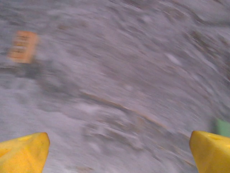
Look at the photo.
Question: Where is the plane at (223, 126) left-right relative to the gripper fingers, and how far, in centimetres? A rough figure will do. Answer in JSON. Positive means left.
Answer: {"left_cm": -19}

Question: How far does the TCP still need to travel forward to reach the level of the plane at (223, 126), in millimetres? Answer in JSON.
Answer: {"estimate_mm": 130}

